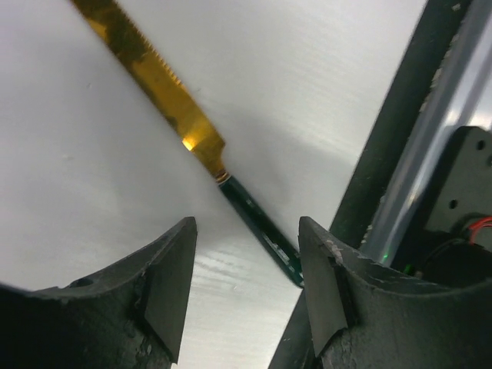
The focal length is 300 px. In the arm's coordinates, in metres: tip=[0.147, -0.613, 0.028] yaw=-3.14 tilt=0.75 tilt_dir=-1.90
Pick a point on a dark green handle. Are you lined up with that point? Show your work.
Dark green handle: at (265, 234)
Where the gripper would land if lowered vertically: (244, 220)
Error right in the image: about 0.011 m
Error up in the image: about -0.008 m
Image right, in the arm's axes = (cos(yaw), sin(yaw)) = (cos(-3.14), sin(-3.14)) = (-1.000, -0.002)
Image up, in the arm's axes = (-sin(yaw), cos(yaw)) = (0.002, -1.000)
Move = error right * image right + error up * image up = 0.011 * (-1.000, -0.002) + (-0.008) * (0.002, -1.000) = (-0.011, 0.008) m
Goal = tip + move = (0.147, -0.613) + (-0.011, 0.008) = (0.136, -0.605) m
Length of the move = sqrt((-0.011)^2 + 0.008^2) = 0.014 m
Lined up (within 0.02 m)? 0.014 < 0.02, so yes
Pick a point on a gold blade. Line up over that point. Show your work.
Gold blade: at (157, 80)
Where the gripper would land if lowered vertically: (244, 220)
Error right in the image: about -0.038 m
Error up in the image: about 0.067 m
Image right, in the arm's axes = (cos(yaw), sin(yaw)) = (cos(-3.14), sin(-3.14)) = (-1.000, -0.002)
Image up, in the arm's axes = (-sin(yaw), cos(yaw)) = (0.002, -1.000)
Move = error right * image right + error up * image up = -0.038 * (-1.000, -0.002) + 0.067 * (0.002, -1.000) = (0.038, -0.067) m
Goal = tip + move = (0.147, -0.613) + (0.038, -0.067) = (0.185, -0.680) m
Length of the move = sqrt(0.038^2 + (-0.067)^2) = 0.077 m
Lined up to begin with (within 0.02 m)? 0.077 >= 0.02, so no
